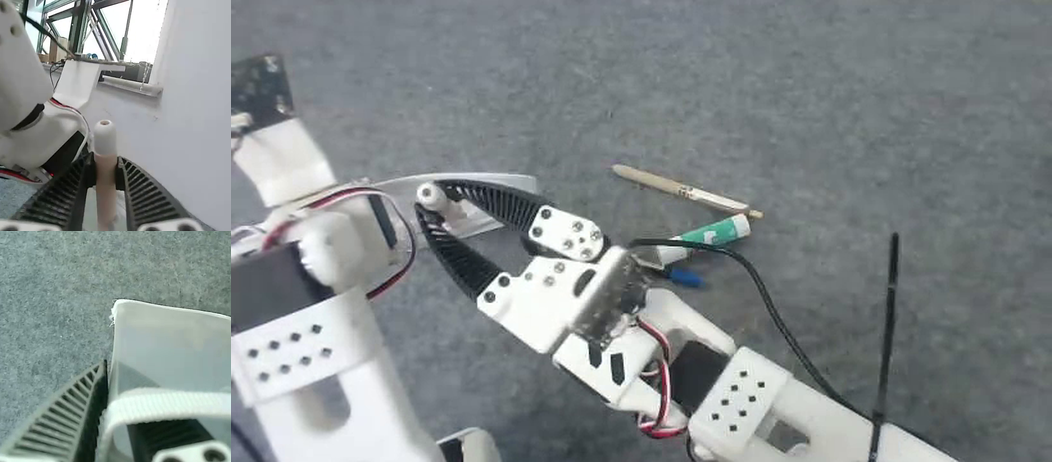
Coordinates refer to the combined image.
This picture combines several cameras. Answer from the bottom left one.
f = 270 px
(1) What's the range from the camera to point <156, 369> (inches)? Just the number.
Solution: 10
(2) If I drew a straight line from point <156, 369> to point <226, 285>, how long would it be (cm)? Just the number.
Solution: 11
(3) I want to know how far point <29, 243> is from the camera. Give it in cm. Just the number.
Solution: 28
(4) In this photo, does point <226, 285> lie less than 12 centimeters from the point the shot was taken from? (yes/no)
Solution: No.
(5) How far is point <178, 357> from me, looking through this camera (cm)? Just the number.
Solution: 25
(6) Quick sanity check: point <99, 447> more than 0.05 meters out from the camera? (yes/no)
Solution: Yes.
